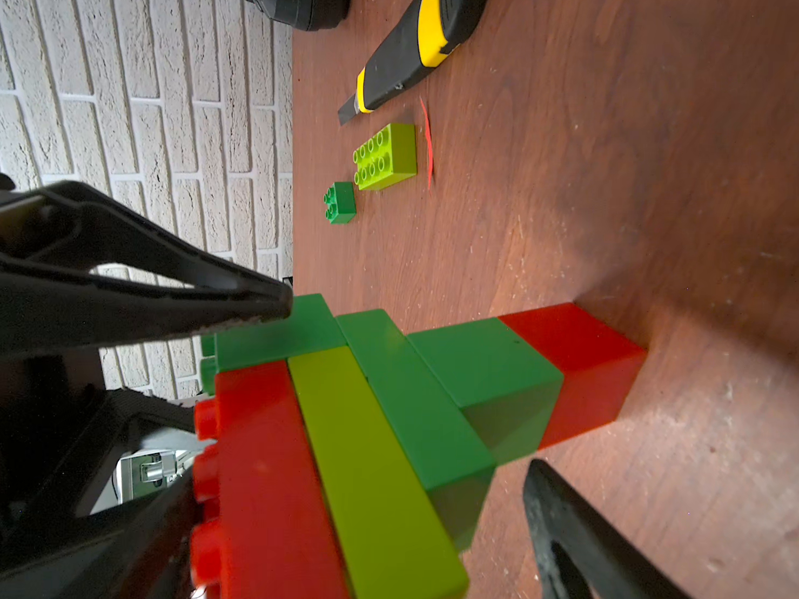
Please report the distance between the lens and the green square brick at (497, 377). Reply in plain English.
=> Its depth is about 10.4 cm.
